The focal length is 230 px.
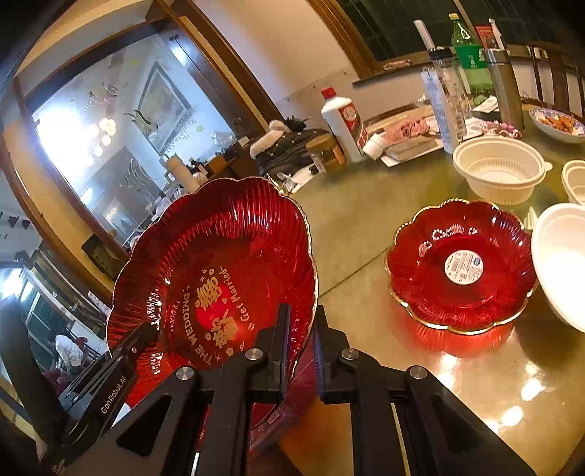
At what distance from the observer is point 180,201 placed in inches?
7.57

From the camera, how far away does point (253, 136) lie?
151.7cm

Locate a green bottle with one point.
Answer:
[469, 48]

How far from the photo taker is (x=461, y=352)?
15.8 centimetres

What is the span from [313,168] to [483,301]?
55.8cm

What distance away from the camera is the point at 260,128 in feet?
4.868

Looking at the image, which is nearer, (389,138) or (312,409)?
(312,409)

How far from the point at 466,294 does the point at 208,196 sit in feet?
0.843

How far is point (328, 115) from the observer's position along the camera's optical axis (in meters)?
0.419

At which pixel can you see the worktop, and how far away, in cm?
(365, 227), 35.2 cm

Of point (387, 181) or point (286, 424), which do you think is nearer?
point (286, 424)

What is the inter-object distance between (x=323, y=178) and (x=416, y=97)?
1.271 meters

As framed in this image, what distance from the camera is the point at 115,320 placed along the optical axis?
15.4cm

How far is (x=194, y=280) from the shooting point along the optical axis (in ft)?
0.635

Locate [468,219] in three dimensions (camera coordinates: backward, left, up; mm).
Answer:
(-196, -188, 36)

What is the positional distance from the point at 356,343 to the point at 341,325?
0.033 m

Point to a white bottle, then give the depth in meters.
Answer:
[343, 121], 0.413 meters

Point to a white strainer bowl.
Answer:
(501, 168)

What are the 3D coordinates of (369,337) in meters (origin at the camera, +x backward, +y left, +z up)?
(-0.227, -0.078, -0.094)

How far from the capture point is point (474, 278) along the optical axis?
0.549 feet

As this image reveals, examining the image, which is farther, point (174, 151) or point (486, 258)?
point (174, 151)
